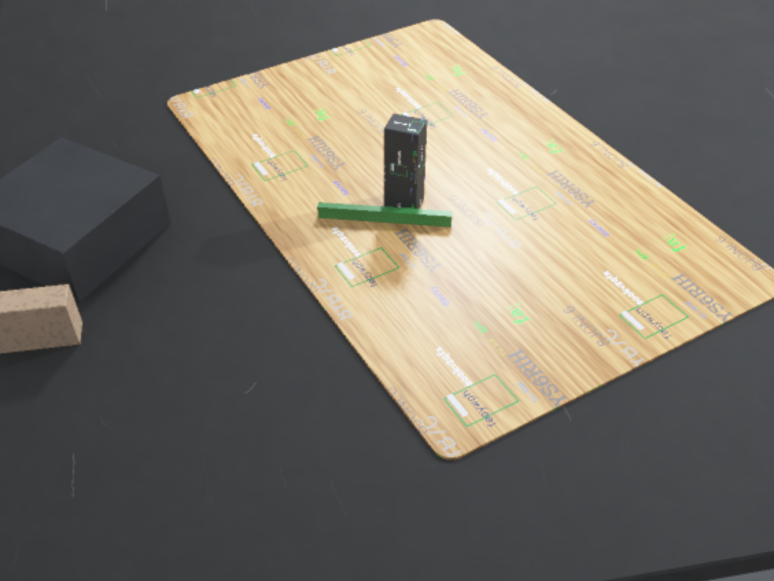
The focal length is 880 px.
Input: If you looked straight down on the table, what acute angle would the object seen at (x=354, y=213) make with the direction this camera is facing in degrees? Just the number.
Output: 84
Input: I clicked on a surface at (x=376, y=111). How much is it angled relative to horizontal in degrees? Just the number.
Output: 0
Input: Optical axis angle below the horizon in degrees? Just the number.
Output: 44
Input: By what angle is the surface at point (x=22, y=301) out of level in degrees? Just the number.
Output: 0
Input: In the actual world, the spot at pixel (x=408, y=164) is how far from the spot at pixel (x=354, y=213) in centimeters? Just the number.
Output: 7
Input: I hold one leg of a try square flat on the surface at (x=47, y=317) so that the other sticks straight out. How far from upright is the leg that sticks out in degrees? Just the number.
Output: 90
